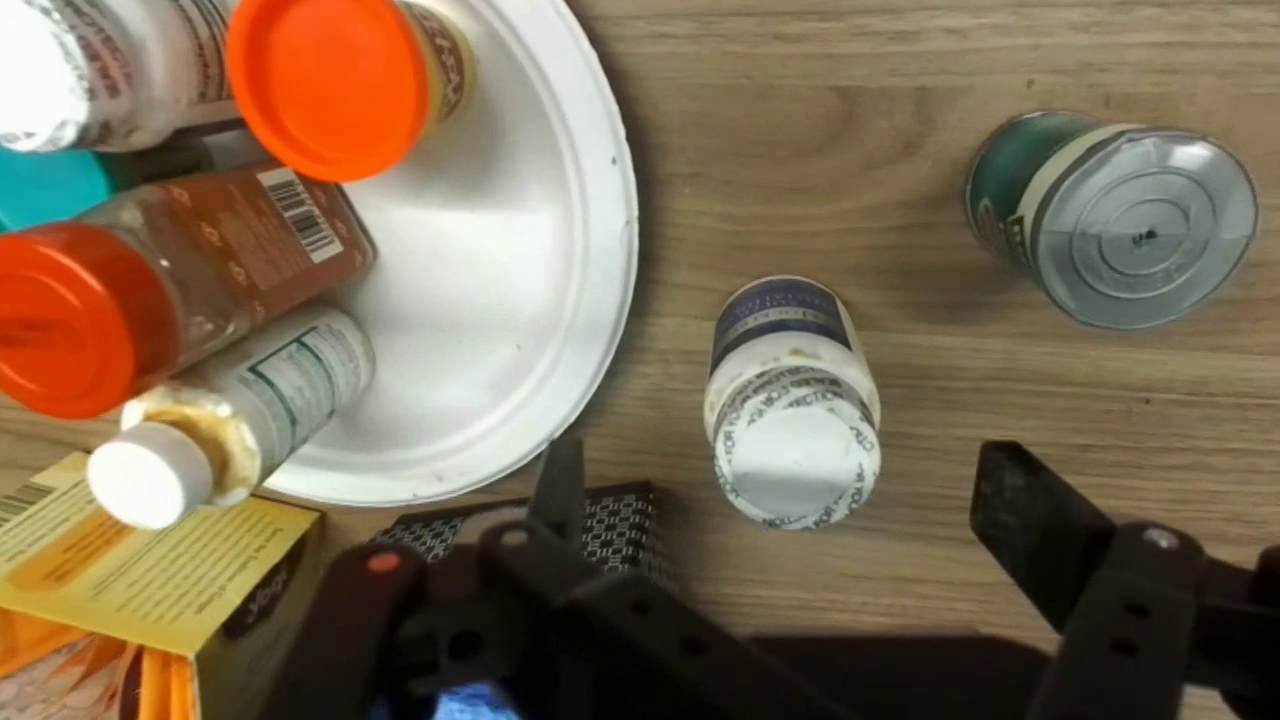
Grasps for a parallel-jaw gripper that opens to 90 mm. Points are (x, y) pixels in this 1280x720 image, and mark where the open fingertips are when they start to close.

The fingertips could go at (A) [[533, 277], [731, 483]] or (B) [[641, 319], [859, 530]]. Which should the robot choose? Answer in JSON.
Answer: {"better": "B", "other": "slips"}

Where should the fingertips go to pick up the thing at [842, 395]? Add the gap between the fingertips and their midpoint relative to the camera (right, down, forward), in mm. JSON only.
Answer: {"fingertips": [[666, 411], [916, 388]], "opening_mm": 66, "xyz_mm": [38, 10, 194]}

